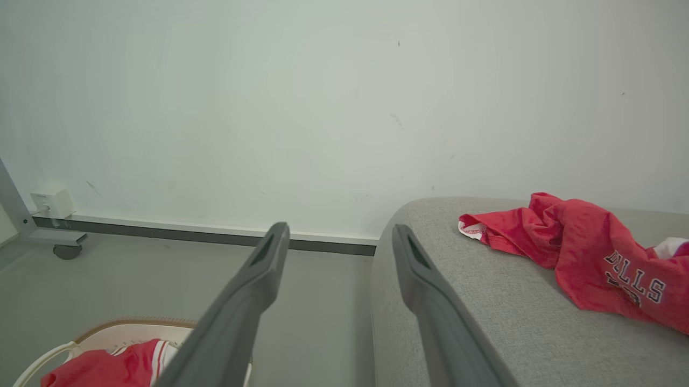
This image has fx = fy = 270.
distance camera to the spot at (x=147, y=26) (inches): 22.5
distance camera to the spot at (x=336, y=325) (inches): 24.9
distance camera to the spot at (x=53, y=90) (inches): 25.5
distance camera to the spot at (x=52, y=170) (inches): 30.2
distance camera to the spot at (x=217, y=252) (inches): 32.8
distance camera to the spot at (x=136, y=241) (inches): 33.5
